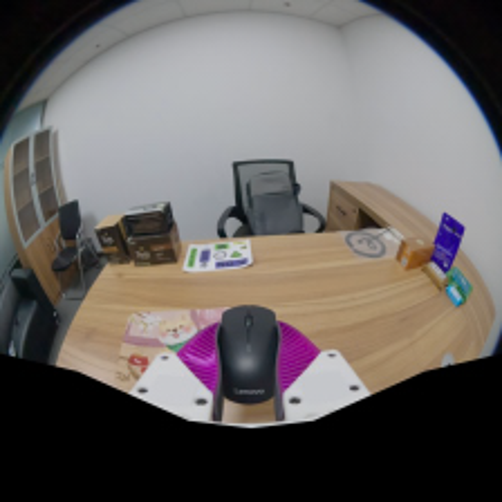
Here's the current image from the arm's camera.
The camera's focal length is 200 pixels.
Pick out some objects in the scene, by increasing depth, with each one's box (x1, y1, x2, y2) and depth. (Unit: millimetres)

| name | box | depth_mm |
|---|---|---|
| pink cartoon mouse pad | [114, 307, 226, 392] | 345 |
| brown cardboard box | [94, 215, 130, 264] | 488 |
| brown cardboard box | [128, 224, 182, 267] | 523 |
| sticker sheet | [184, 240, 253, 271] | 578 |
| wooden cabinet | [325, 182, 385, 231] | 1156 |
| black chair | [217, 159, 325, 238] | 1238 |

